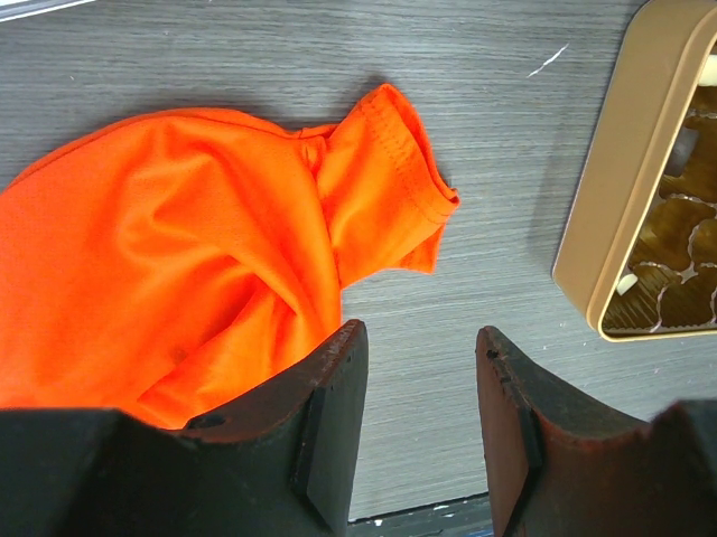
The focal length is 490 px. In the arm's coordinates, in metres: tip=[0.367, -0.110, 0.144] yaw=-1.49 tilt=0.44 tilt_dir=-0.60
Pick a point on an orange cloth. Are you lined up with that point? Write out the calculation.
Orange cloth: at (171, 246)
Spot straight below the gripper: (360, 201)
Offset right in the picture ≈ -0.089 m
Offset up in the picture ≈ -0.013 m
Picture right, in the arm's axes = (cos(yaw), sin(yaw)) = (cos(-1.49), sin(-1.49)) = (0.081, -0.997)
Picture up, in the arm's axes = (-sin(yaw), cos(yaw)) = (0.997, 0.081)
Move = offset right × picture right + offset up × picture up = -0.089 × (0.081, -0.997) + (-0.013) × (0.997, 0.081) = (-0.020, 0.088) m
New position = tip + move = (0.367, -0.110) + (-0.020, 0.088) = (0.347, -0.022) m
Length of the move = √((-0.020)² + 0.088²) = 0.090 m
Lined up (within 0.02 m)? 0.090 ≥ 0.02, so no
